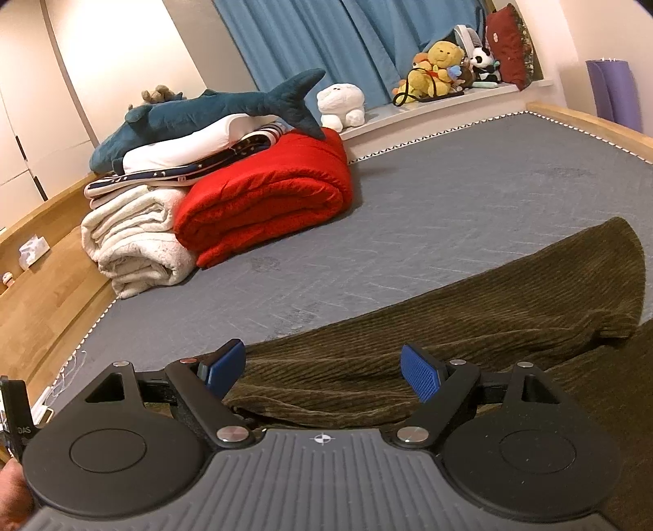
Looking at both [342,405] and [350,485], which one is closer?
[350,485]

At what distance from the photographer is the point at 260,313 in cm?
63.5

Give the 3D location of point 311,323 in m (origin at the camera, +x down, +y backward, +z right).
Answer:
(0.089, -0.536, -0.024)

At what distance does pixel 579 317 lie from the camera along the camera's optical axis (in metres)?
0.271

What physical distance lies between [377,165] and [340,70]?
39.13 inches

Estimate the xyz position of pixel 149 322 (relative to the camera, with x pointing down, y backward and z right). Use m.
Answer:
(0.159, -0.875, -0.575)

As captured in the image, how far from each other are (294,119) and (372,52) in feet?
3.702

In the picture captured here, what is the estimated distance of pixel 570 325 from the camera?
267 millimetres

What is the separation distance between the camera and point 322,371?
1.278ft

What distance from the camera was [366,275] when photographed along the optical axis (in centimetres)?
58.2

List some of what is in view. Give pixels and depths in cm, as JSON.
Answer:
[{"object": "pants", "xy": [469, 322], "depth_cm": 36.7}]

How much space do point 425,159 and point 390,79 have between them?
985 mm

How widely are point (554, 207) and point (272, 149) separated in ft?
2.544

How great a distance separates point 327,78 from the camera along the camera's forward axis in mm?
1665

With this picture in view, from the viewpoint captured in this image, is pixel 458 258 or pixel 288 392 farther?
pixel 458 258

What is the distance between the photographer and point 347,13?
4.547ft

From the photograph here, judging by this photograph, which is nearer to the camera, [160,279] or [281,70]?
[160,279]

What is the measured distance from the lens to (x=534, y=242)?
43.5 centimetres
